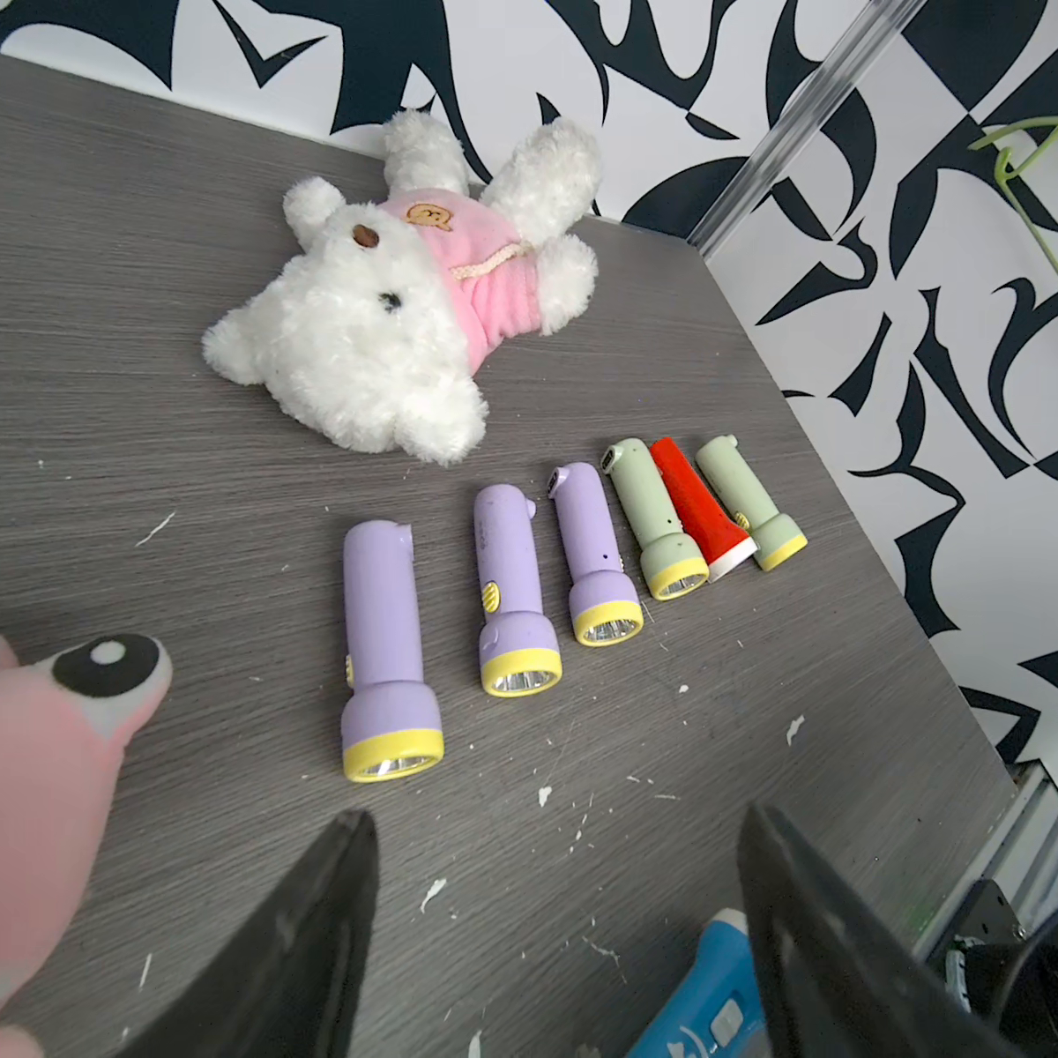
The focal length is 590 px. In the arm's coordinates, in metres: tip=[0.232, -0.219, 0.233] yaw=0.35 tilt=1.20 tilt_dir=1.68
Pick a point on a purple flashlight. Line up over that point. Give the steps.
Purple flashlight: at (607, 611)
Going straight down, the gripper lands at: (282, 938)
Gap right in the picture ≈ 0.143 m
Gap up in the picture ≈ 0.160 m
Picture right, in the arm's axes = (cos(yaw), sin(yaw)) = (cos(0.35), sin(0.35)) = (0.939, 0.343)
Picture up, in the arm's axes = (-sin(yaw), cos(yaw)) = (-0.343, 0.939)
Move = gap right × picture right + gap up × picture up = 0.143 × (0.939, 0.343) + 0.160 × (-0.343, 0.939) = (0.079, 0.199) m
Target = tip + move = (0.232, -0.219) + (0.079, 0.199) = (0.311, -0.020) m
Distance to move = √(0.079² + 0.199²) = 0.214 m
Lined up already (within 0.02 m)? 0.214 ≥ 0.02, so no
